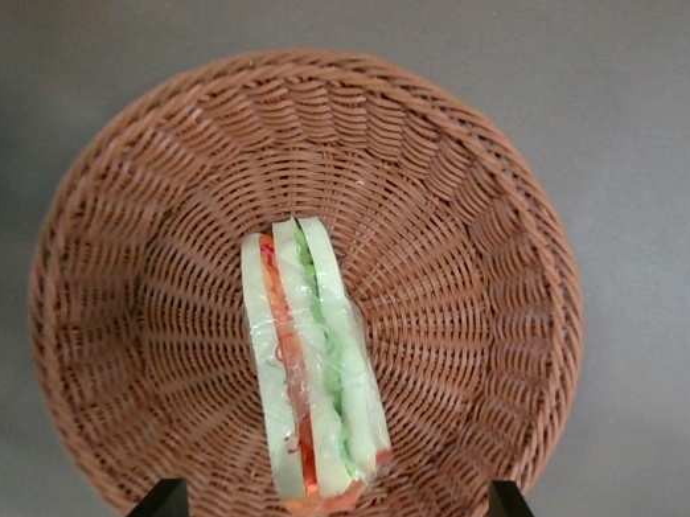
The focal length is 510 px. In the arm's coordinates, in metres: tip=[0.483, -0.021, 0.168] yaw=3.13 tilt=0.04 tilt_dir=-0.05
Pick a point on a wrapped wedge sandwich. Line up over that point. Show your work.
Wrapped wedge sandwich: at (312, 378)
Spot straight below the gripper: (355, 427)
Error right in the image ≈ -0.020 m
Error up in the image ≈ 0.017 m
Image right, in the arm's axes = (cos(yaw), sin(yaw)) = (cos(3.13), sin(3.13)) = (-1.000, 0.012)
Image up, in the arm's axes = (-sin(yaw), cos(yaw)) = (-0.012, -1.000)
Move = error right × image right + error up × image up = -0.020 × (-1.000, 0.012) + 0.017 × (-0.012, -1.000) = (0.020, -0.017) m
Goal = tip + move = (0.483, -0.021) + (0.020, -0.017) = (0.503, -0.038) m
Distance to move = √(0.020² + (-0.017)²) = 0.026 m
Lined up before moving (within 0.02 m)? 0.026 ≥ 0.02, so no
